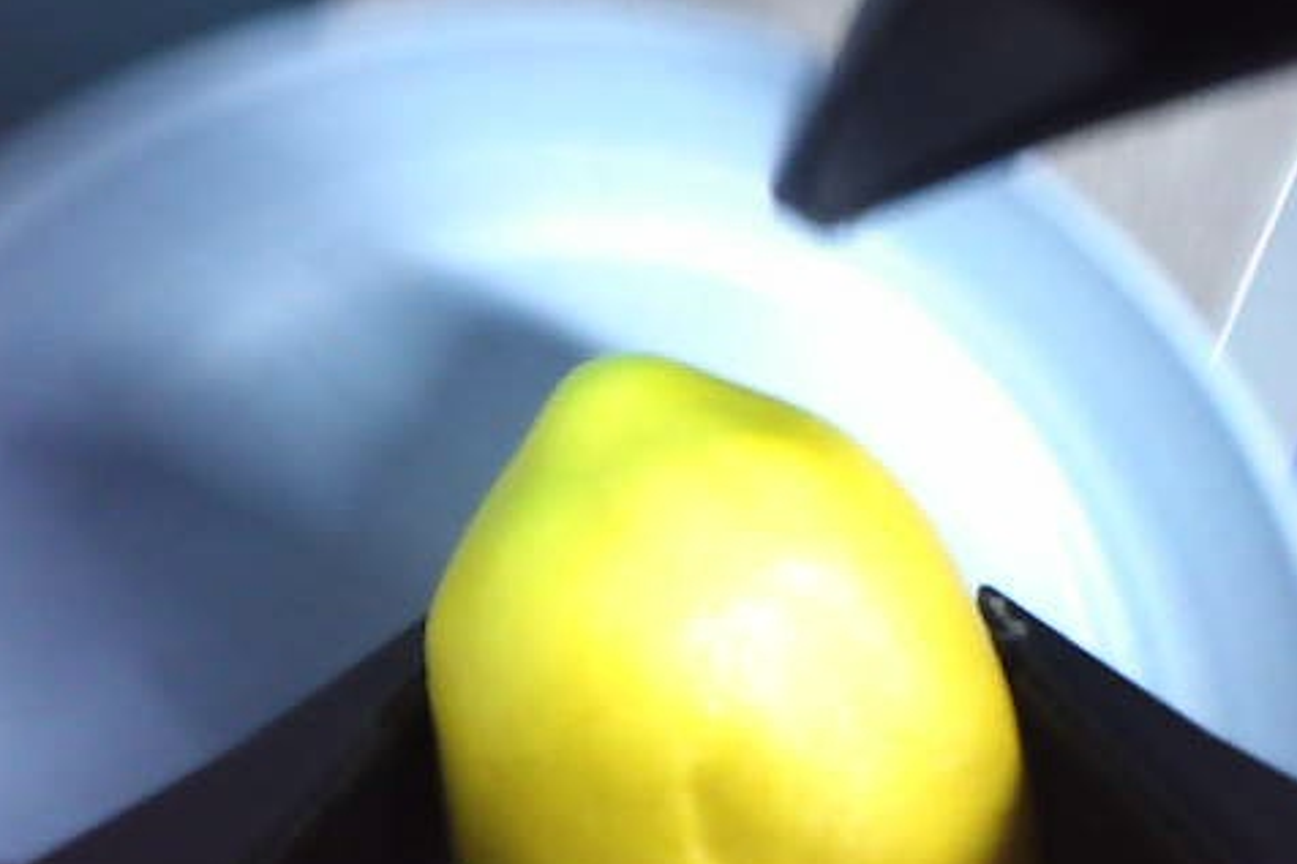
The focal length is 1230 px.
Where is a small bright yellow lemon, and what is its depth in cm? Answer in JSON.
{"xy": [734, 710], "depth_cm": 9.1}
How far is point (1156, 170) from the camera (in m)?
0.343
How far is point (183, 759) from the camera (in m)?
0.204
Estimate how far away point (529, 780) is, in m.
0.093
